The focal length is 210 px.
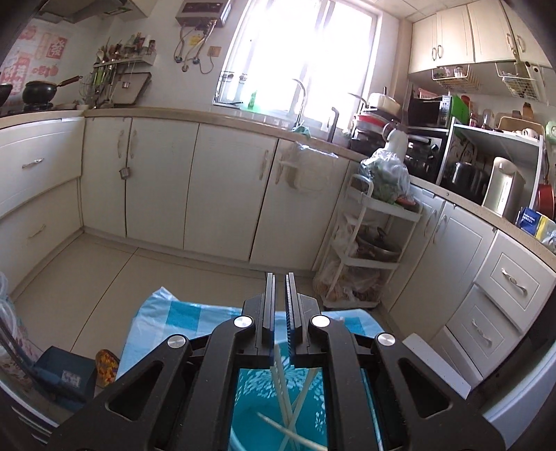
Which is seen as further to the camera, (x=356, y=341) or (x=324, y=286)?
(x=324, y=286)

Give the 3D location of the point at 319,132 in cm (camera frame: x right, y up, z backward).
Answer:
(31.3, 67.7, -143.6)

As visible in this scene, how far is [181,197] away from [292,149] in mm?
575

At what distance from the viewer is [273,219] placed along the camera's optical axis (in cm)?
106.0

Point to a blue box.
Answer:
(66, 371)

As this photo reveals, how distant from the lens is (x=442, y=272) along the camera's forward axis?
2.296 ft

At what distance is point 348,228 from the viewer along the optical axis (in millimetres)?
938

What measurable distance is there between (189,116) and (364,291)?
1226mm

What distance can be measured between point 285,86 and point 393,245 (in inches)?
49.58

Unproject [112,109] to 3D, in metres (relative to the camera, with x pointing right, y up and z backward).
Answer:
(-0.822, 0.582, -0.716)

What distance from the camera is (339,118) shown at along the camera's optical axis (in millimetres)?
1407

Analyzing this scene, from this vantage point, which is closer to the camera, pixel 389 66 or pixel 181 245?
pixel 181 245

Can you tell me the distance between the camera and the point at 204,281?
1.022 m

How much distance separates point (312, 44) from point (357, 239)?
1453mm

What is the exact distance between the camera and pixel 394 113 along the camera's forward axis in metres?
1.139

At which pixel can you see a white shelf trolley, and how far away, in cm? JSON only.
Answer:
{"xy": [365, 243], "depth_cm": 93.0}

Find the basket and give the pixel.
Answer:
(250, 399)

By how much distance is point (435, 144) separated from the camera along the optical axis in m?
0.949

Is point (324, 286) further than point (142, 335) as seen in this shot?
Yes

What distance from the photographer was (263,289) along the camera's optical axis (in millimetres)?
1092
